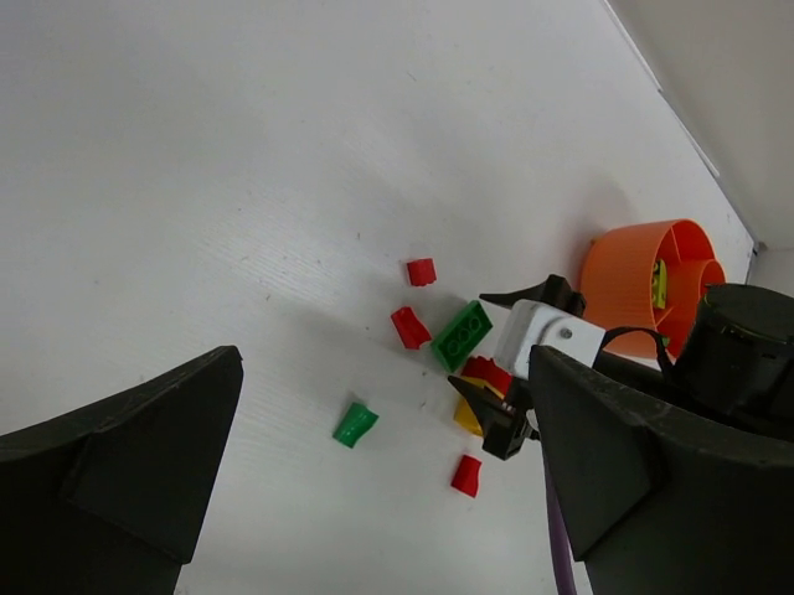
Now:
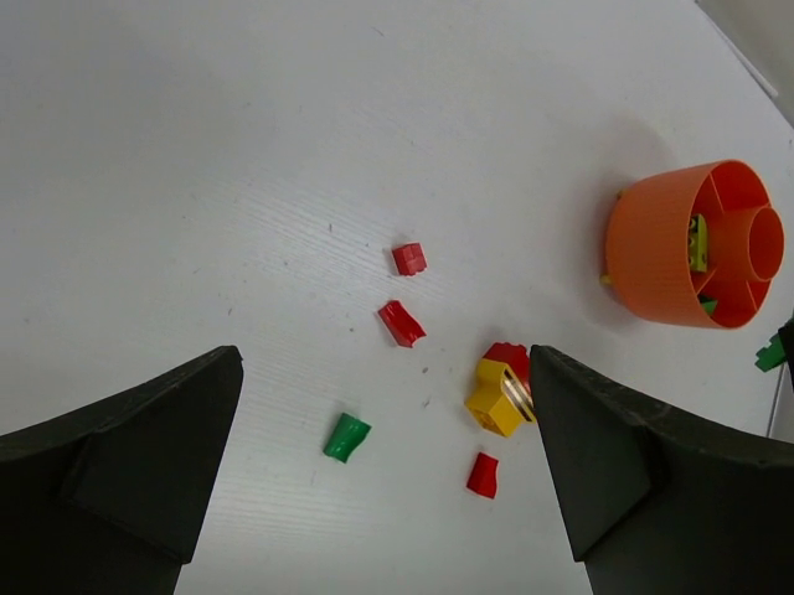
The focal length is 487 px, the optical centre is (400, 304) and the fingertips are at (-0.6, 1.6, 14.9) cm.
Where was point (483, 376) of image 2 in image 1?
[470, 386]
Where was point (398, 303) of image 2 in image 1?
[410, 309]
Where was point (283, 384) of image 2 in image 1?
[303, 371]
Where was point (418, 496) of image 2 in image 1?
[410, 488]
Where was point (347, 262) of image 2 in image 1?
[369, 268]
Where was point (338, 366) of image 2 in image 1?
[353, 359]
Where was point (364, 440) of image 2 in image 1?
[371, 428]
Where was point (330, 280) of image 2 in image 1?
[353, 282]
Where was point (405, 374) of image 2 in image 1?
[409, 374]
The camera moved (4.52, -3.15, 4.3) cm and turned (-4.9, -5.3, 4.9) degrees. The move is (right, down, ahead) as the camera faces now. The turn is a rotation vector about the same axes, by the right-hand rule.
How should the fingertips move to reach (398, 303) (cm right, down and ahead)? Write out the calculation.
Match in image 1: (410, 309)
Lens distortion: small
Without the rotation = (410, 309) rotated by (4.9, 5.3, -4.9) degrees = (454, 264)
Parallax in x = 454 - 398 = 56 px
Pixels from centre = 454 - 400 = 54 px
Depth = (focal length * move right - pixels from centre * move ahead) / parallax = (487 * 4.52 - 54 * 4.3) / 56 = (2201.24 - 232.2) / 56 = 1969.04 / 56 = 35.2 cm
Right of the camera = (x - centre x) * depth / focal length = (398 - 400) * 35.2 / 487 = -0.1 cm
Down from the camera = (y - centre y) * depth / focal length = (303 - 304) * 35.2 / 487 = -0.1 cm
From the fingertips = (right, down, depth) - fingertips = (-0.1, -0.1, 35.2) - (-0.6, 1.6, 14.9) = (0.5, -1.7, 20.3) cm
Is that point where the fingertips would close? no
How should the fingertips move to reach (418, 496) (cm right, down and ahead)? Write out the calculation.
Match in image 1: (410, 488)
Lens distortion: small
Without the rotation = (410, 488) rotated by (4.9, 5.3, -4.9) degrees = (468, 440)
Parallax in y = 440 - 496 = -56 px
Pixels from centre = 440 - 304 = 136 px
Depth = (focal length * move down - pixels from centre * move ahead) / parallax = (487 * (-3.15) - 136 * 4.3) / (-56) = (-1534.05 - 584.8) / (-56) = -2118.85 / (-56) = 37.8 cm
Right of the camera = (x - centre x) * depth / focal length = (418 - 400) * 37.8 / 487 = 1.4 cm
Down from the camera = (y - centre y) * depth / focal length = (496 - 304) * 37.8 / 487 = 14.9 cm
From the fingertips = (right, down, depth) - fingertips = (1.4, 14.9, 37.8) - (-0.6, 1.6, 14.9) = (2.0, 13.3, 22.9) cm
Is that point where the fingertips would close? no
